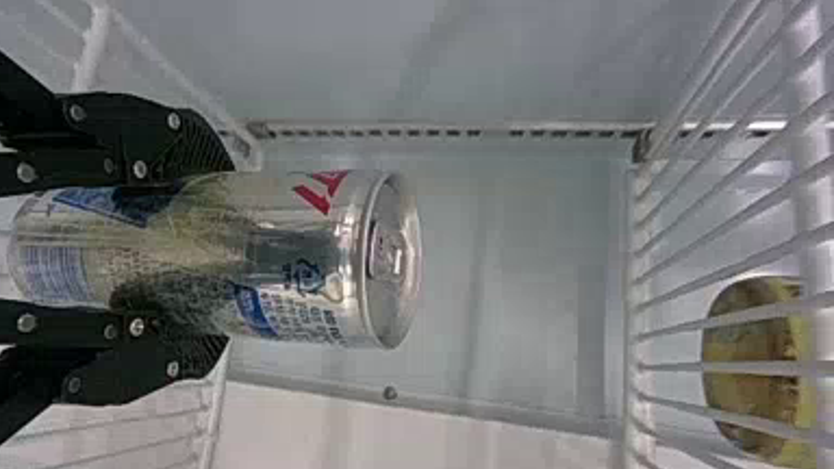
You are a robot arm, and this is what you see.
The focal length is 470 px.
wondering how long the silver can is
13.9 centimetres.
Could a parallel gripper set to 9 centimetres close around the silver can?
Yes.
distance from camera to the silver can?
13.0 centimetres.
